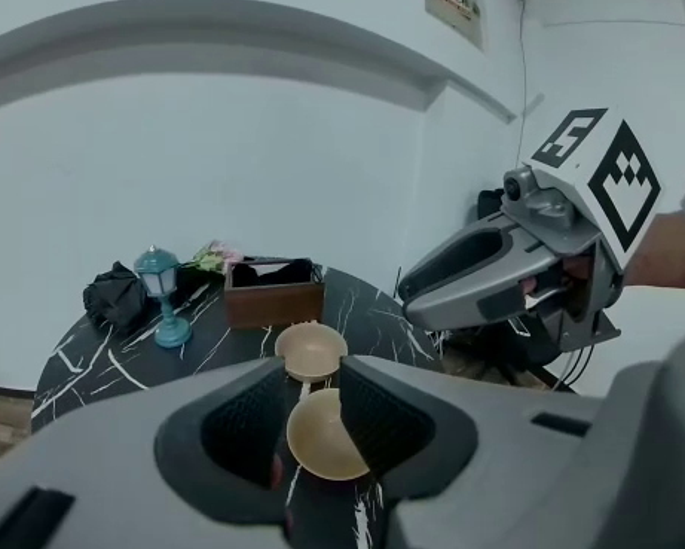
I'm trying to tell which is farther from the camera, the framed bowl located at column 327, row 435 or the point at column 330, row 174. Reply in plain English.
Looking at the framed bowl located at column 327, row 435 and the point at column 330, row 174, the one further back is the point at column 330, row 174.
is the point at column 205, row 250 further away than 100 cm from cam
Nope.
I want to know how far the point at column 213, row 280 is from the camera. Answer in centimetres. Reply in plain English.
The z-distance from the camera to the point at column 213, row 280 is 55.1 cm.
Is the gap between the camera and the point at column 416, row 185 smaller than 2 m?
Yep.
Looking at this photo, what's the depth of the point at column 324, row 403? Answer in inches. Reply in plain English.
The camera is separated from the point at column 324, row 403 by 11.1 in.
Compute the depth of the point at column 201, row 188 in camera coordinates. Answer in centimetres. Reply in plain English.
In this image, the depth of the point at column 201, row 188 is roughly 55.7 cm.
